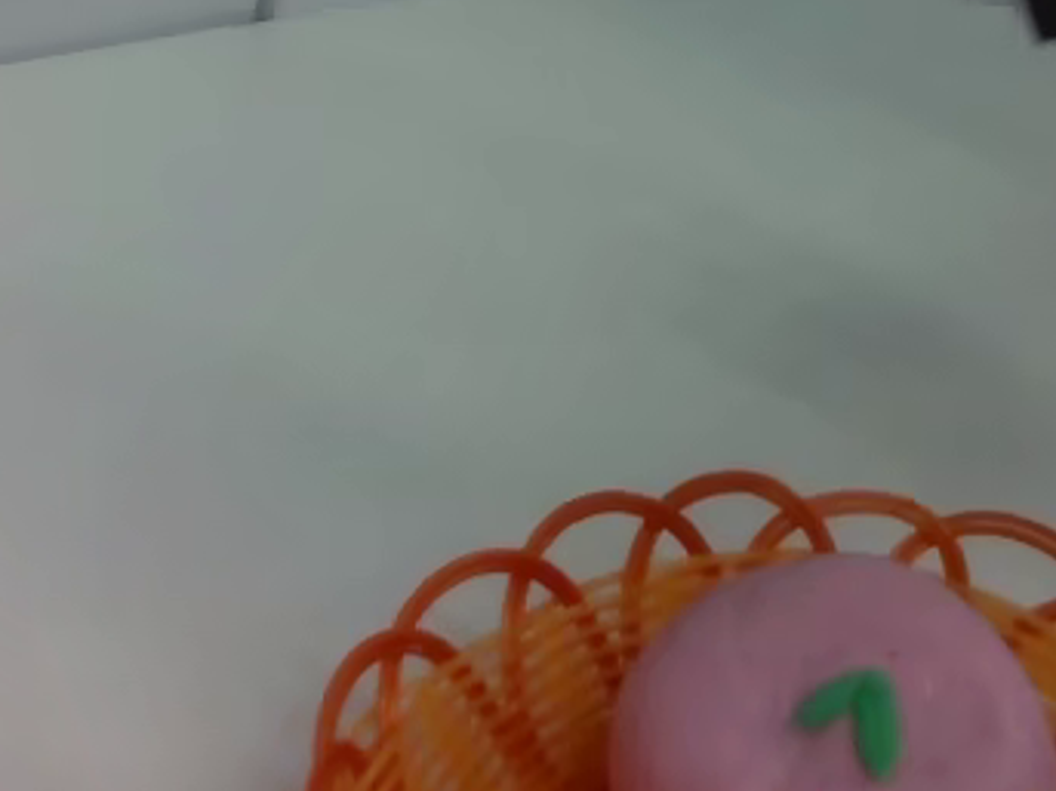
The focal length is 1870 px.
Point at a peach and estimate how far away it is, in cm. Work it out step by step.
Pixel: (835, 755)
Edges: (614, 723), (1051, 723)
Apparent size = 1051 - 614 = 437 px
Real size ≈ 6.3 cm
Distance = focal length × real size / apparent size = 1870 × 6.3 / 437 = 27.0 cm
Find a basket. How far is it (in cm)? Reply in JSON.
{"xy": [444, 712], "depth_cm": 28.9}
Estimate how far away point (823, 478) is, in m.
0.433
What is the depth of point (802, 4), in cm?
81.0
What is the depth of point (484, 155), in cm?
57.7
